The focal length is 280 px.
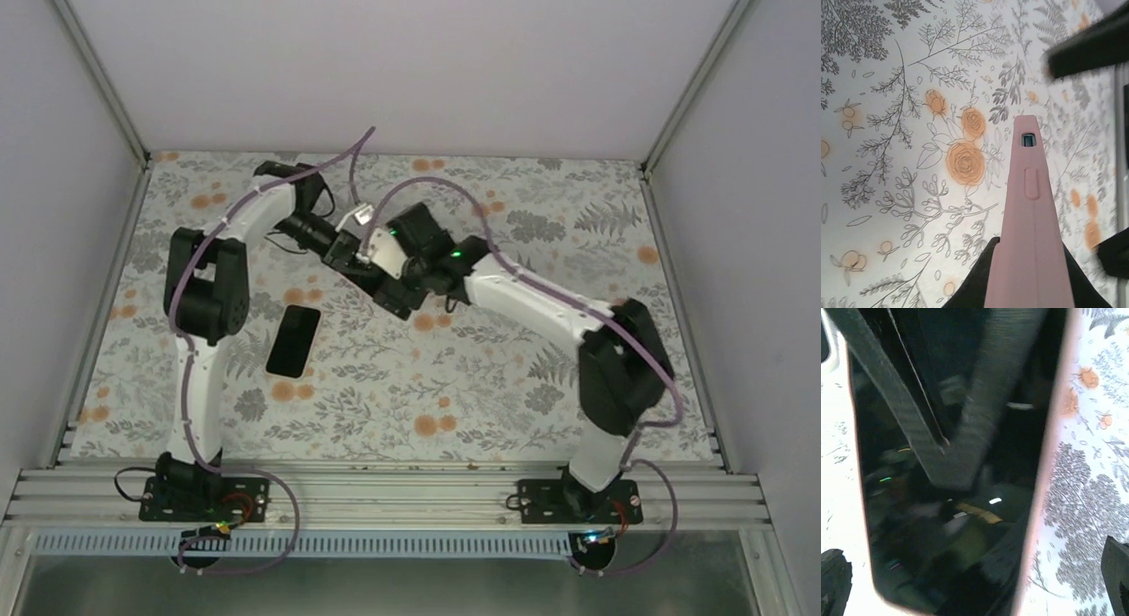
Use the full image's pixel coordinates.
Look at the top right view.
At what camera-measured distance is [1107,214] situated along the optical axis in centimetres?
36.8

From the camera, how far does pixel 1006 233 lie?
0.080 metres

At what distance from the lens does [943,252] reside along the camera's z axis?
0.676 feet

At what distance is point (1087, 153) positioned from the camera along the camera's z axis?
376mm

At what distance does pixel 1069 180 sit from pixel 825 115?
0.258m

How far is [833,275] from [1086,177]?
0.298m

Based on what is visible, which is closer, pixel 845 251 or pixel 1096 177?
pixel 845 251

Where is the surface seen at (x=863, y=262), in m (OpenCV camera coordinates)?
(-0.064, 0.064, 0.175)

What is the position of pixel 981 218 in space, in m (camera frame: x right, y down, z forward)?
(0.006, 0.054, 0.234)

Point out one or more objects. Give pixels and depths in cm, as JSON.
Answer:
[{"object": "button", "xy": [1030, 185], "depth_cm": 9.1}, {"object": "pink phone case", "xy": [1029, 212], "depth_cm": 8.3}]

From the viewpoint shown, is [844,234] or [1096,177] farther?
[1096,177]

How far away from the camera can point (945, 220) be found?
0.214 meters

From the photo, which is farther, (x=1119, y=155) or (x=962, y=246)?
(x=1119, y=155)

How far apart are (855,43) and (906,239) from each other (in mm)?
139

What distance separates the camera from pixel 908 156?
0.688ft

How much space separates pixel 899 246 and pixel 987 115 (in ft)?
0.459

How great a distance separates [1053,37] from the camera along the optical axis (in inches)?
15.60

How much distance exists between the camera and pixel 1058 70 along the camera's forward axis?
83 mm
